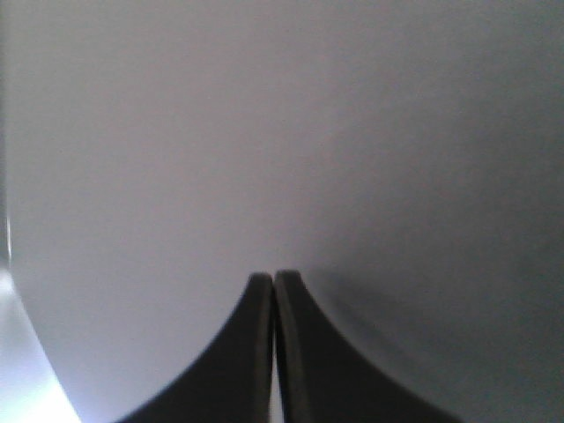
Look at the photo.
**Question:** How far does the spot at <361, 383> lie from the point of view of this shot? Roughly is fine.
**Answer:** Around 7 cm.

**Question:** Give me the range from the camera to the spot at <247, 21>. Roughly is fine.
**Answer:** Around 13 cm.

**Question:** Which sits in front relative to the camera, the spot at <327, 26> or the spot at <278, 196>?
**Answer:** The spot at <327, 26>.

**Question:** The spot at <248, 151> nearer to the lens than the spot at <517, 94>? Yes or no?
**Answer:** No.

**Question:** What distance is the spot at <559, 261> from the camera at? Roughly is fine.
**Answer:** Around 8 cm.

